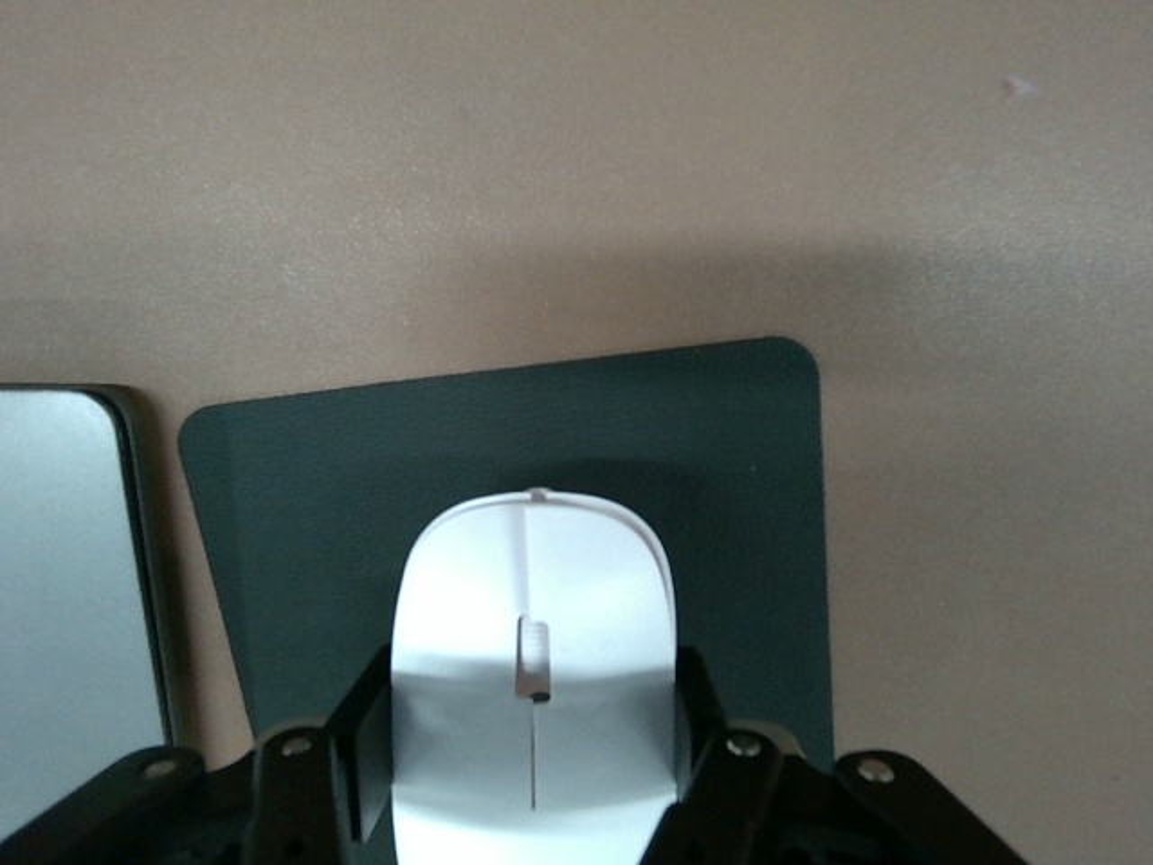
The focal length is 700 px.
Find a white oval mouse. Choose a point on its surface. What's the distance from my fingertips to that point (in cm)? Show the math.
Where the fingertips would meet: at (538, 704), depth ≈ 16.4 cm
White oval mouse: at (534, 629), depth ≈ 13.0 cm
Ahead = object depth - fingertip depth = 13.0 - 16.4 = -3.4 cm
Right of the fingertips ≈ 0.1 cm
Down from the fingertips ≈ -2.7 cm
Distance = √(ahead² + right² + down²) = √((-3.4)² + 0.1² + (-2.7)²) = 4.3 cm
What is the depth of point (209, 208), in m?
0.165
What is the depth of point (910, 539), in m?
0.185
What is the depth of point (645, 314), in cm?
17.2
